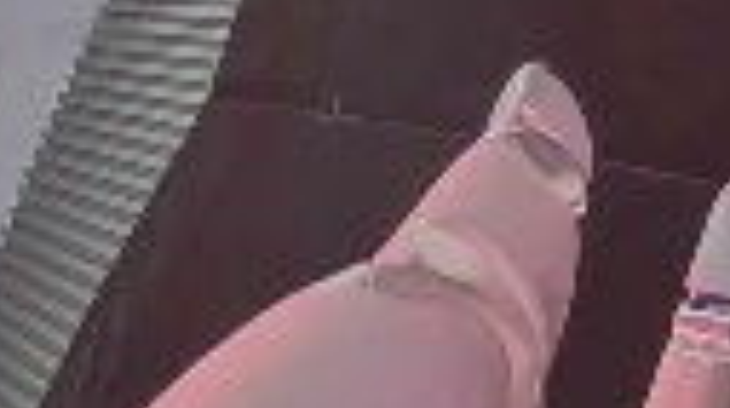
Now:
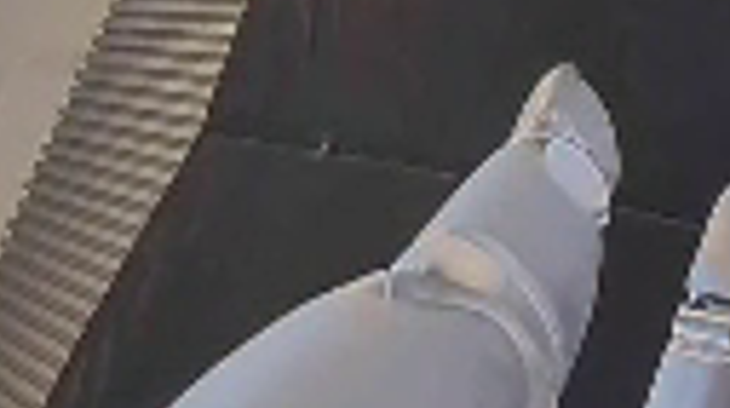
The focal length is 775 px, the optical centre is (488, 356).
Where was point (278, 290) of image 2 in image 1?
[290, 250]
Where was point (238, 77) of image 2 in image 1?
[245, 42]
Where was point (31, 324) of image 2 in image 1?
[41, 290]
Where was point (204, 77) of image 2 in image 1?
[211, 42]
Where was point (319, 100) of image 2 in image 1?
[327, 62]
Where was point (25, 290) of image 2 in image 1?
[35, 256]
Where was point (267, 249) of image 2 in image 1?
[278, 211]
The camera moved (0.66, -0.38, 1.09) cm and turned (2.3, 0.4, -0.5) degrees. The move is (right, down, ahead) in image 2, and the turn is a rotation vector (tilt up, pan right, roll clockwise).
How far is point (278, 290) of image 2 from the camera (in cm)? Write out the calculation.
Same point in image 1: (290, 250)
Lens distortion: too large to triangulate
Depth ≈ 94.8 cm
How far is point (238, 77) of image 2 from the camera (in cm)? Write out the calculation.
Same point in image 1: (245, 42)
Lens distortion: too large to triangulate
Depth ≈ 111.3 cm
